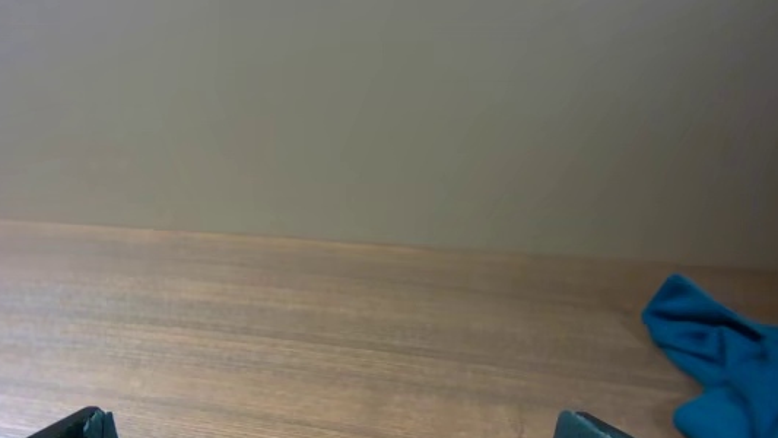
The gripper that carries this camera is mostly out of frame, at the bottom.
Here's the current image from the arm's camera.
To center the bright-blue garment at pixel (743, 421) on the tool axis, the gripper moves 10.6 in right and 6.2 in down.
